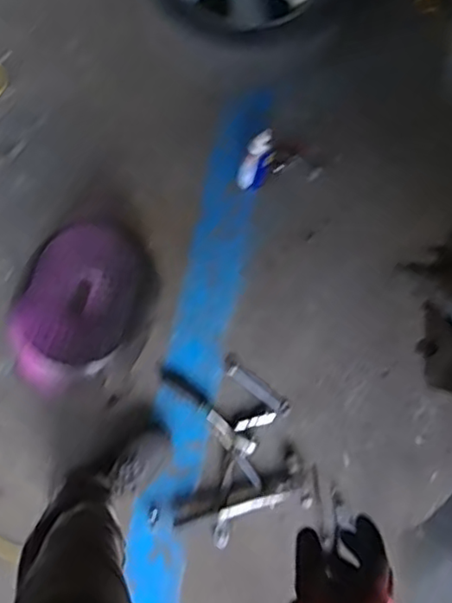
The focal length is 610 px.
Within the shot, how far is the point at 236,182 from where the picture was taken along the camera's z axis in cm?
150.0

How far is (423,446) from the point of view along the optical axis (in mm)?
1365

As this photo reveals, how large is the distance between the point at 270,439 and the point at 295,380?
15.3 centimetres

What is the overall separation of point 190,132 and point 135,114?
149 mm

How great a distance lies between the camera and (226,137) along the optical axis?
1494 mm

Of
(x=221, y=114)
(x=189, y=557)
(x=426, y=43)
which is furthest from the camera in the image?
(x=221, y=114)

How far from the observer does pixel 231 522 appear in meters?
1.259

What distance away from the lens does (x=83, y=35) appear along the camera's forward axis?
162.6cm

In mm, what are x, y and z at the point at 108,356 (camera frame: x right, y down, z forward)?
(-229, 106, 1188)

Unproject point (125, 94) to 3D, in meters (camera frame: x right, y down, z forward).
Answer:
(-0.260, -0.536, 1.543)

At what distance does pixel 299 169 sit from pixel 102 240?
1.938 feet

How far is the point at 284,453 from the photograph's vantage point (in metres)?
1.315

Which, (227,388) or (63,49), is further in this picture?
(63,49)

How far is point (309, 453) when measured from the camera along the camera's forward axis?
1347 millimetres

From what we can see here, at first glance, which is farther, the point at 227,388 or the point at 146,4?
the point at 146,4

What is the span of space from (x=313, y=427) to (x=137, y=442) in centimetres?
38.6

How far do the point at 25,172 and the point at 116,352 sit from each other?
0.596 meters

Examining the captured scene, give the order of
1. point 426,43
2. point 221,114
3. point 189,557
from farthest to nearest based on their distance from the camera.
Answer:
point 221,114
point 426,43
point 189,557

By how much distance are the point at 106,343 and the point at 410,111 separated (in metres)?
0.893

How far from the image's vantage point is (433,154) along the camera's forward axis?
1.416m

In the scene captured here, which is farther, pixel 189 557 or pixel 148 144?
pixel 148 144

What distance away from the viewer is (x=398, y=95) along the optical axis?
4.775 feet

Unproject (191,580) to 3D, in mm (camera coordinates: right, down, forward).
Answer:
(-69, 540, 1230)
